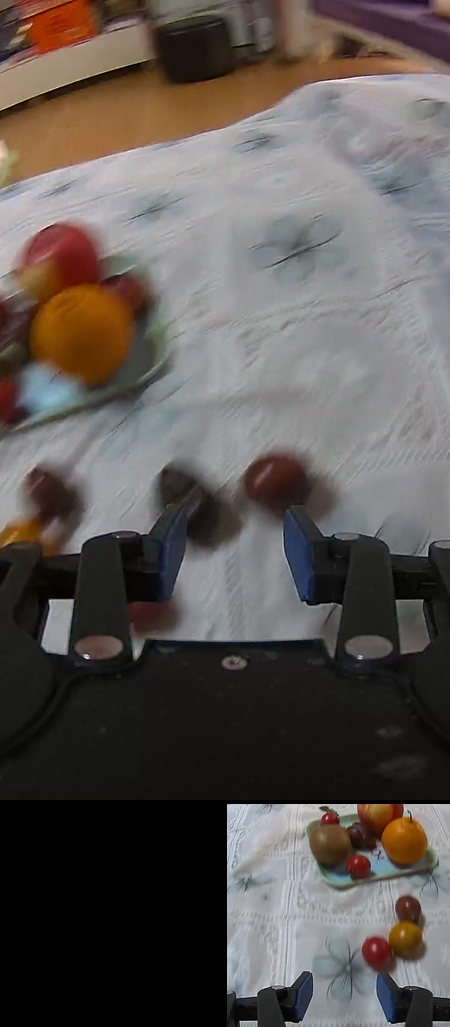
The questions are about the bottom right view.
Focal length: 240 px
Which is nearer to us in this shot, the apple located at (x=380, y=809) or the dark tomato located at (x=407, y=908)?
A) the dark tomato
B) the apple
A
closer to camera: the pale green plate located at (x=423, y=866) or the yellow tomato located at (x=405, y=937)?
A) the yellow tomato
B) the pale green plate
A
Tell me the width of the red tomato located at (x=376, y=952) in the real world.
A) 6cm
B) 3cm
B
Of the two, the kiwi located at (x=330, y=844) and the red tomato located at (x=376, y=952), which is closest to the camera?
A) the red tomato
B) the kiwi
A
